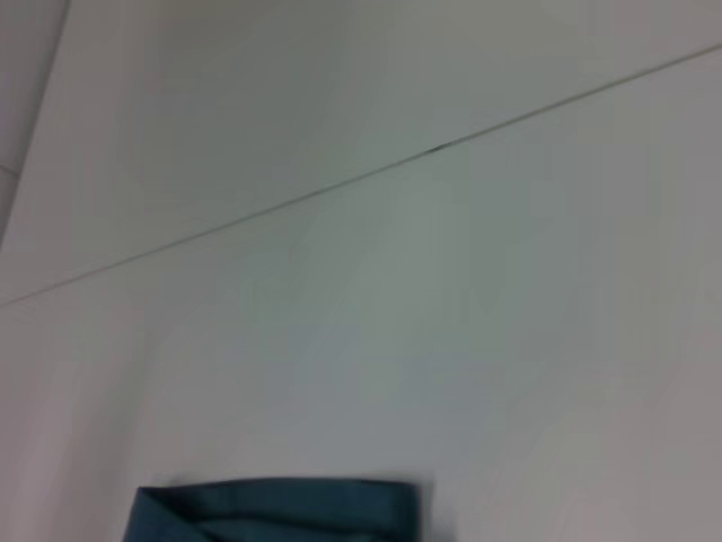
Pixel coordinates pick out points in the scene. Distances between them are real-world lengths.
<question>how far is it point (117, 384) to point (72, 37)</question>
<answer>Approximately 645 millimetres.</answer>
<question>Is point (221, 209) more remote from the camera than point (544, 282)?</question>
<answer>Yep.</answer>
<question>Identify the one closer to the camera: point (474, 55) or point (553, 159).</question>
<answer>Point (553, 159).</answer>
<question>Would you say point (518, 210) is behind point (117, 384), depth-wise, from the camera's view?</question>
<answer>Nope.</answer>
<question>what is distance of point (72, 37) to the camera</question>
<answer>Approximately 1028 millimetres.</answer>
